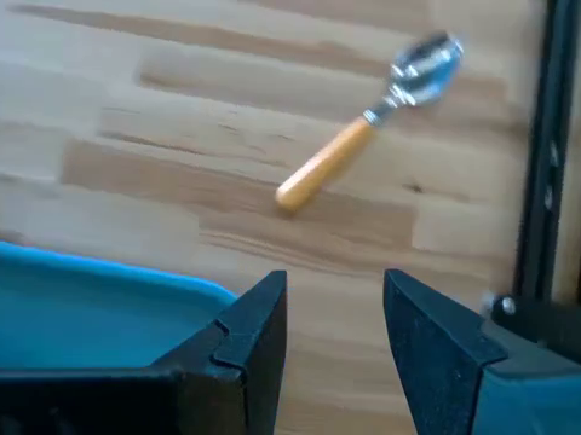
Say which is more distant from the camera: pixel (x=415, y=296) or the spoon near (x=374, y=115). The spoon near (x=374, y=115) is further.
Estimate the distance from the camera to pixel (x=271, y=351). About 7.9 cm.
What's the camera's distance to pixel (x=487, y=286)? 31.8 cm.
What's the z-distance of pixel (x=189, y=119) from the camera? Estimated at 32.7 cm.
